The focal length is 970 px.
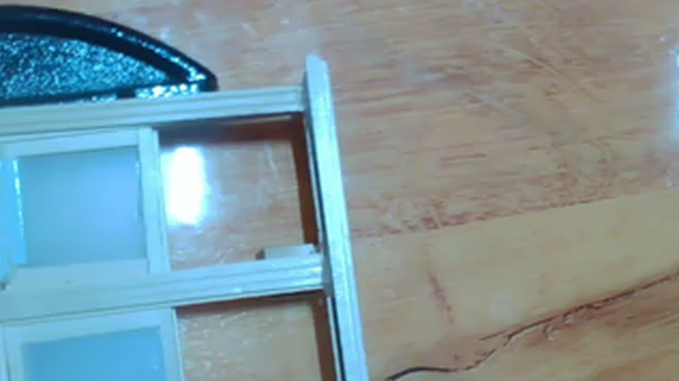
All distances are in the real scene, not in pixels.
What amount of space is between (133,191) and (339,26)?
4.18 inches

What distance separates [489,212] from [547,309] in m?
0.043

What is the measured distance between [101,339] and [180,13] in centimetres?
12.7

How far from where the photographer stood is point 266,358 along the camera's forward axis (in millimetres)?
355

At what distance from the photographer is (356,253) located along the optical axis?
14.51 inches

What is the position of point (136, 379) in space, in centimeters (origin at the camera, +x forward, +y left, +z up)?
(32.2, 6.9, -6.5)

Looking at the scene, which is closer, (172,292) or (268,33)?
(172,292)

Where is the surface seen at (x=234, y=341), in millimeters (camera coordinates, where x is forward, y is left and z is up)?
(353, 39, -56)

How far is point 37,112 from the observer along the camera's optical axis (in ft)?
1.064

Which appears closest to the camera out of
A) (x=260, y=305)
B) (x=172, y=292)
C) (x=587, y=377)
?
(x=172, y=292)

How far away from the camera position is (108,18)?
0.360 metres

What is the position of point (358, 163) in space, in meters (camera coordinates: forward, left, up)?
(0.374, -0.007, 0.010)

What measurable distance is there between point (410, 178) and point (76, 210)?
128 mm

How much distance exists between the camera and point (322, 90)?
33.7cm

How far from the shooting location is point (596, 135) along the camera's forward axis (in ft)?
1.298

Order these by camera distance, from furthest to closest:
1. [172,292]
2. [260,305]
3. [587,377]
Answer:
1. [587,377]
2. [260,305]
3. [172,292]

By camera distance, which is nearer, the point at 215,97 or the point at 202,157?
the point at 215,97

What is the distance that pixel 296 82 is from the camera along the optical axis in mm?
372

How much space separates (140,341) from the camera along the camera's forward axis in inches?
12.73

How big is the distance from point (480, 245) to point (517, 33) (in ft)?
0.278

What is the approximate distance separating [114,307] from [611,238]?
195 mm

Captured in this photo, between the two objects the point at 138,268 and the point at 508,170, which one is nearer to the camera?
the point at 138,268

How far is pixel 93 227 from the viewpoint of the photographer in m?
0.327
